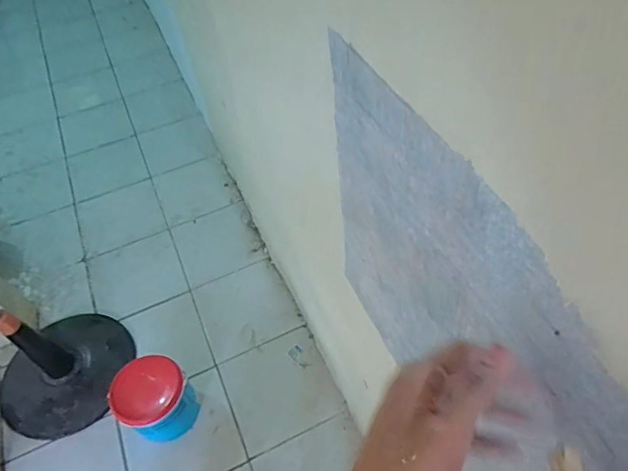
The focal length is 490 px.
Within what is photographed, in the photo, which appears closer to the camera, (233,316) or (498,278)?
(498,278)

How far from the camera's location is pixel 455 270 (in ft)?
1.204

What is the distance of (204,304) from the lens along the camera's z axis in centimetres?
165.8

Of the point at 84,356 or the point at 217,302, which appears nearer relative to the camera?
the point at 84,356

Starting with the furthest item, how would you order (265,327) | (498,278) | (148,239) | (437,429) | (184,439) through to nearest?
(148,239), (265,327), (184,439), (498,278), (437,429)

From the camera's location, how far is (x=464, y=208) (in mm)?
314

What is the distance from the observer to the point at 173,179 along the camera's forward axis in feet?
6.444

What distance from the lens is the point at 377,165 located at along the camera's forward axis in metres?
0.434

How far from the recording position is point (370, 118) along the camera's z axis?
0.405 m

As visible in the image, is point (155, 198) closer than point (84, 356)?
No

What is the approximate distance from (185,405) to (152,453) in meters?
0.144

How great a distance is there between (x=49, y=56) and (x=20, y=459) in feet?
6.071

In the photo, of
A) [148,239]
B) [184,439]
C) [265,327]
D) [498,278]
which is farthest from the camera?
[148,239]

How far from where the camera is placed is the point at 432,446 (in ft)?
0.815

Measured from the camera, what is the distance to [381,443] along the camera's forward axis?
269mm

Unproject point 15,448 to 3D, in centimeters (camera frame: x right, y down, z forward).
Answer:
(-81.6, 58.7, 141.8)

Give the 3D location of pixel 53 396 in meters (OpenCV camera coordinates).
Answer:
(-0.747, 0.463, 1.478)

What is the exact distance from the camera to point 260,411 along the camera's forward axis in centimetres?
142.6

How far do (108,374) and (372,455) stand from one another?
1.388 m

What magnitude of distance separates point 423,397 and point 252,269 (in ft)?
4.782

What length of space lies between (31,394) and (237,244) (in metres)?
0.756

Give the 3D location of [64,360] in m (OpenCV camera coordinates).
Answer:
(-0.731, 0.367, 1.507)

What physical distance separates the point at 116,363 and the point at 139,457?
0.279 metres
